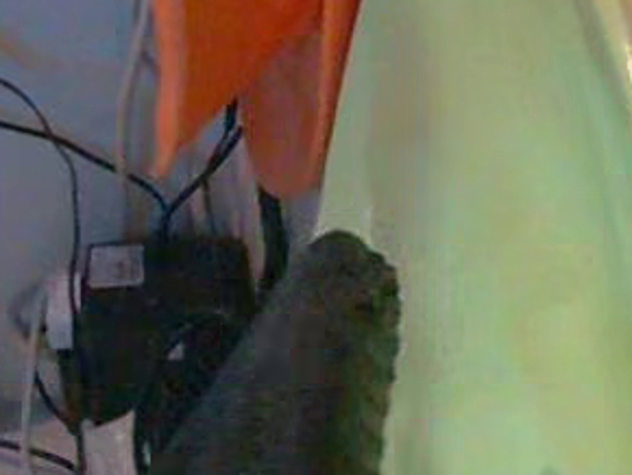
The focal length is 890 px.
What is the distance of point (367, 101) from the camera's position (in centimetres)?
23.2

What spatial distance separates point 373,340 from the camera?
0.287 feet

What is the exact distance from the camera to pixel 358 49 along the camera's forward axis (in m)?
0.231

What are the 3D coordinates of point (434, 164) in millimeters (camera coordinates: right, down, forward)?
(26, -16, 192)

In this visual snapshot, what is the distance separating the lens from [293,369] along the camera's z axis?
7.7 centimetres

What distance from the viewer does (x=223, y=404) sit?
0.075 metres

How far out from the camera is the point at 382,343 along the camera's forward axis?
9.1cm

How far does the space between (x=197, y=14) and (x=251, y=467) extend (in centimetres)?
21.9

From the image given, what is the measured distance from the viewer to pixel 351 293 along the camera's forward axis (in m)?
0.089

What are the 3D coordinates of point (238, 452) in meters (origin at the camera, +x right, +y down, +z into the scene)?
(-0.006, 0.016, 0.069)

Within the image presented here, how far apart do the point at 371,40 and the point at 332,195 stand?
58 millimetres

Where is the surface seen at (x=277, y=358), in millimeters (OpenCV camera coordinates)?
(-3, 11, 79)

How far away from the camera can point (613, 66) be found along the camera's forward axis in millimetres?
93

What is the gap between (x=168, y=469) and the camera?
0.070 meters
